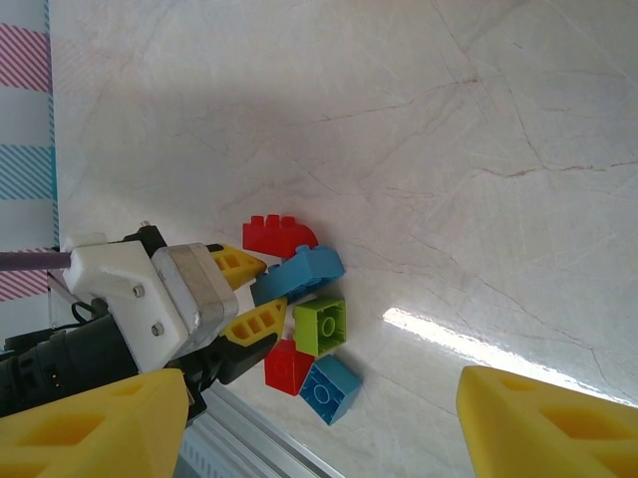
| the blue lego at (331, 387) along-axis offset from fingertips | 12 cm |
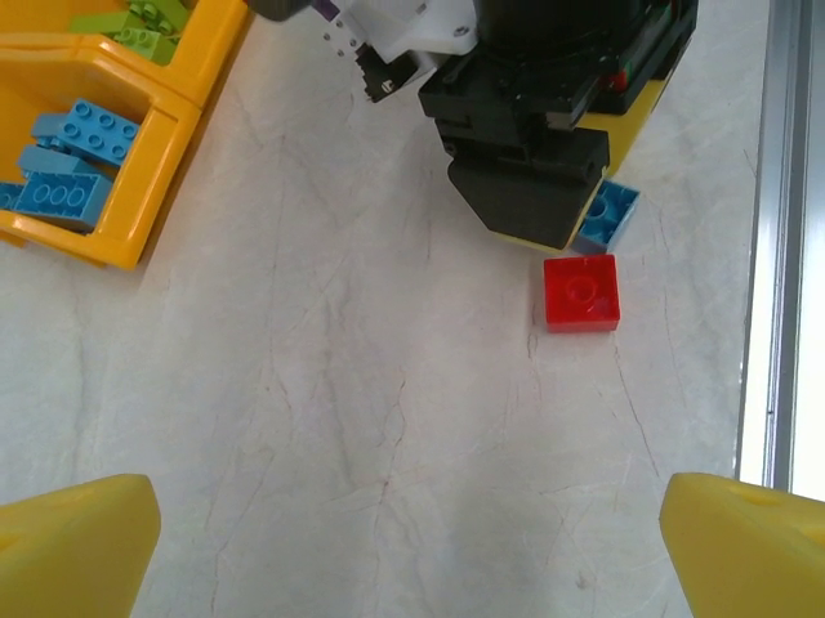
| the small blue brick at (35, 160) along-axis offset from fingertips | 31 cm |
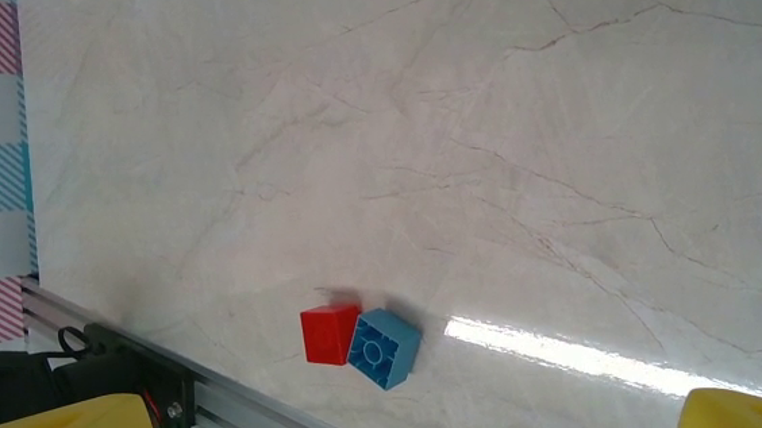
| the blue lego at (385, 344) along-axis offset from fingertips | 16 cm |
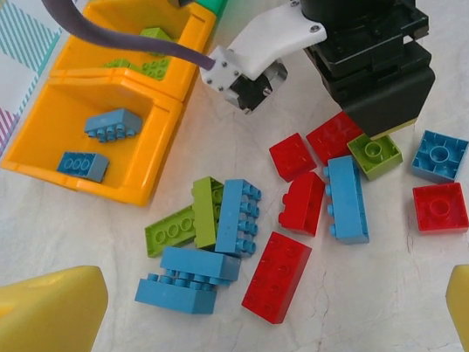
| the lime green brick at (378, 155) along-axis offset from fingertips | 17 cm |
